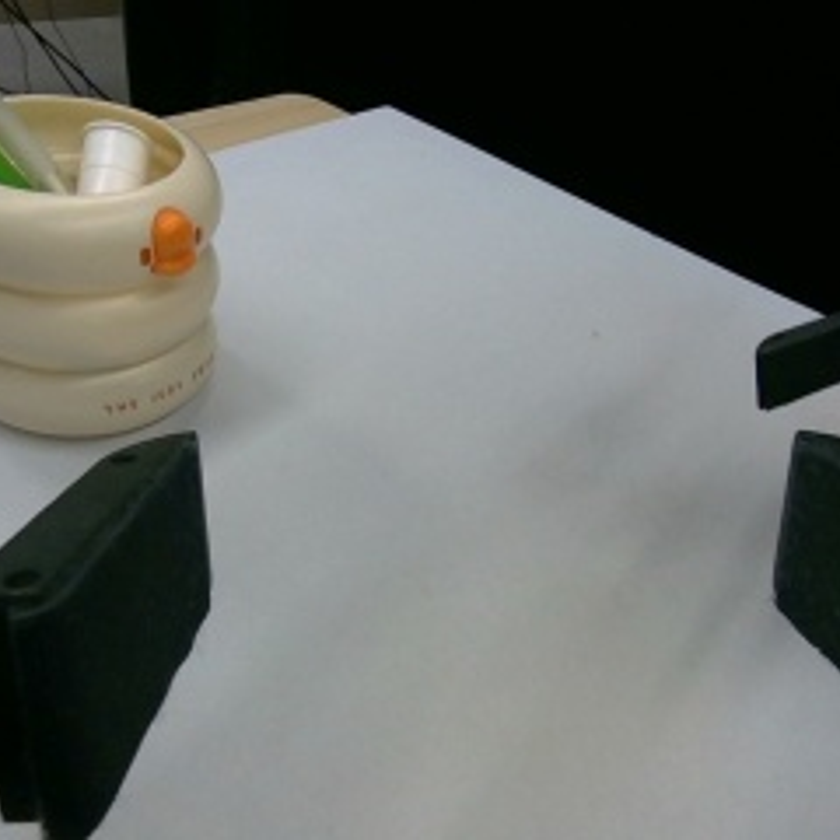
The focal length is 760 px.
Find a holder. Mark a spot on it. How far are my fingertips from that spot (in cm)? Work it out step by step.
Where the fingertips would meet: pixel (502, 463), depth ≈ 11.2 cm
Holder: pixel (57, 264), depth ≈ 23.6 cm
Ahead = object depth − fingertip depth = 23.6 − 11.2 = 12.4 cm
Right of the fingertips ≈ -12.7 cm
Down from the fingertips ≈ -5.5 cm
Distance = √(ahead² + right² + down²) = √(12.4² + (-12.7)² + (-5.5)²) = 18.6 cm
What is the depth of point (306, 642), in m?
0.247
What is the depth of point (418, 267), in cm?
44.3
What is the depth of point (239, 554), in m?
0.267
